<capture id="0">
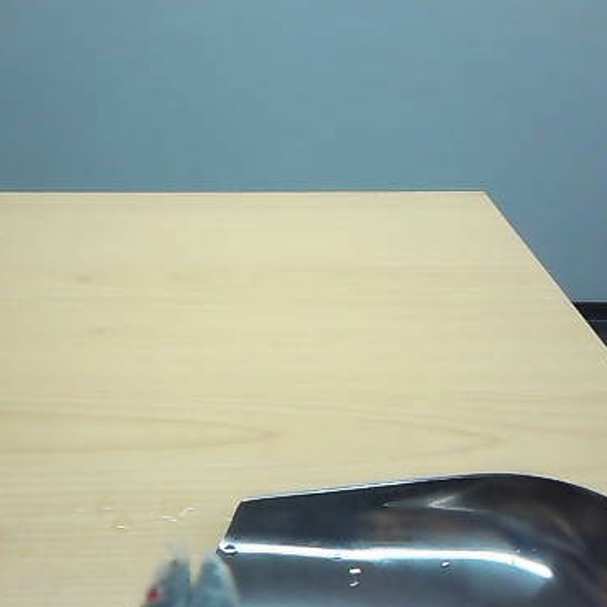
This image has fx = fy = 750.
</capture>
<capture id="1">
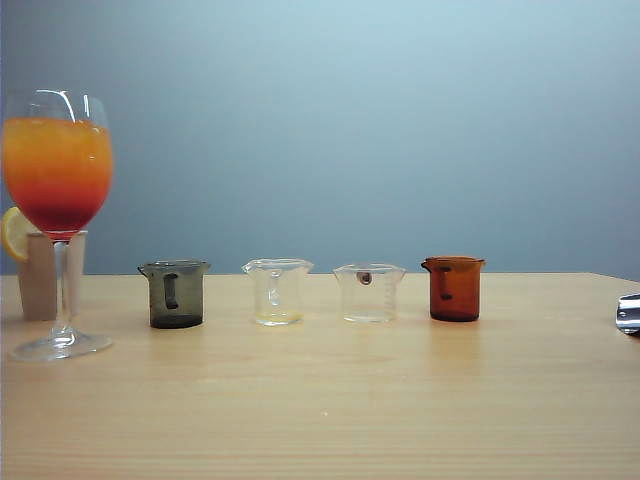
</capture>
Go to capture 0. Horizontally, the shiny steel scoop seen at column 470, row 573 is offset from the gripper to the right.
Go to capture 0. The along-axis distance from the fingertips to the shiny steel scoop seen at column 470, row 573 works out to 0.115 m.
